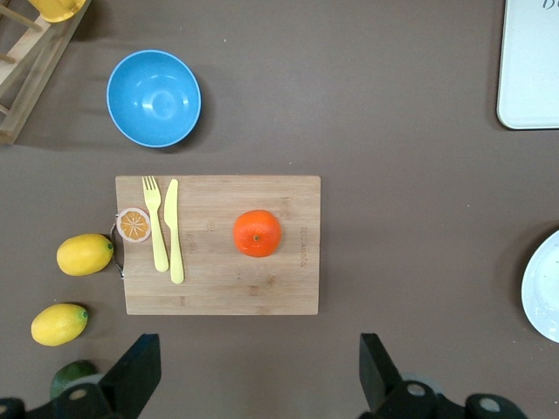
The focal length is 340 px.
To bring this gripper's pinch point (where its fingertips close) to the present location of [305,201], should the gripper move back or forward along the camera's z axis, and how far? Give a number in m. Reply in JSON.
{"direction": "forward", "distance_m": 0.383}

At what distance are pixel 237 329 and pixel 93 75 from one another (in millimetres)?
479

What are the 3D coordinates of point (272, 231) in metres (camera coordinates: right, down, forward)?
(-0.015, 0.027, 0.504)

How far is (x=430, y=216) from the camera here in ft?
1.864

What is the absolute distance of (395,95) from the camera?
1.757ft

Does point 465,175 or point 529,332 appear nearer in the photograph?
point 465,175

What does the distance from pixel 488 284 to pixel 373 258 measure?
212mm

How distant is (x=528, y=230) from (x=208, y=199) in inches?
21.46

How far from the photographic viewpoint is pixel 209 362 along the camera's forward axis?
0.607m

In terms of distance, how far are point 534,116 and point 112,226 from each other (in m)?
0.715

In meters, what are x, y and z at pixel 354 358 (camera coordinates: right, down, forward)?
(0.130, 0.262, 0.608)

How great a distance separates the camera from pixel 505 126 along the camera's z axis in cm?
54.5

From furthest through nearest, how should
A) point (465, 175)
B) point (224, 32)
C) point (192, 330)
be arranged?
point (192, 330) > point (465, 175) > point (224, 32)

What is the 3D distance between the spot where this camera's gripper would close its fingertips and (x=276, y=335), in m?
0.462

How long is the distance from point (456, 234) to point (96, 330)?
25.55 inches

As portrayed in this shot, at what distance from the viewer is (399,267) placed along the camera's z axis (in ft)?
1.908

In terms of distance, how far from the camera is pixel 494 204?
0.566 m

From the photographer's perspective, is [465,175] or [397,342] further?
[397,342]

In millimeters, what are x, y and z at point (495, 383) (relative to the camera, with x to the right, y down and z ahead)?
(395, 315, 620)

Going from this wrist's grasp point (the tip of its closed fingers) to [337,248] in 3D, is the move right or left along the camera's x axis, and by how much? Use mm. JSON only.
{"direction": "right", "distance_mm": 104}

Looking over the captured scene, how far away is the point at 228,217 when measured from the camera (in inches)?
21.70

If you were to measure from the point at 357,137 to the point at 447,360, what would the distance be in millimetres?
434

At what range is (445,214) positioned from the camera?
568mm

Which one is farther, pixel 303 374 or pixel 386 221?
pixel 303 374

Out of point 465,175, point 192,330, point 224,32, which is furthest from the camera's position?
point 192,330

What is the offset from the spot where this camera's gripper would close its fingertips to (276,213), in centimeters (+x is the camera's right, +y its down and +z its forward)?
(0.1, -6.2, 38.7)

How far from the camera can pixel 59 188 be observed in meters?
0.552
